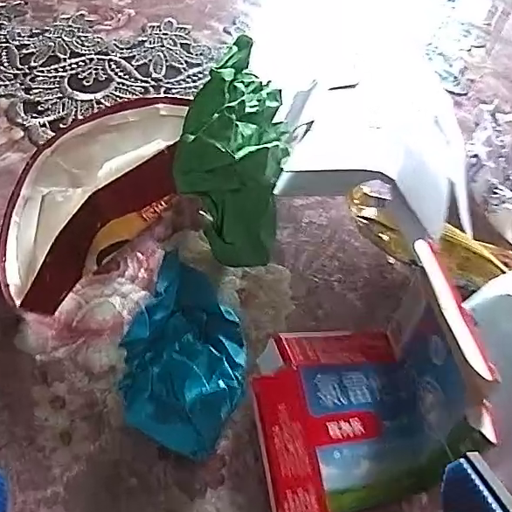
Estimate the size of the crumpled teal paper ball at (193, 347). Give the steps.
True size ≈ 5.4 cm
Edge pixels: (147, 436), (222, 292)
Size in the image = √((222 - 147)² + (436 - 292)²) = 162 px
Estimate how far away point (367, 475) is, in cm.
17.5
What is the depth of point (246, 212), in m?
0.19
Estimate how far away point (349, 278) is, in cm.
23.3
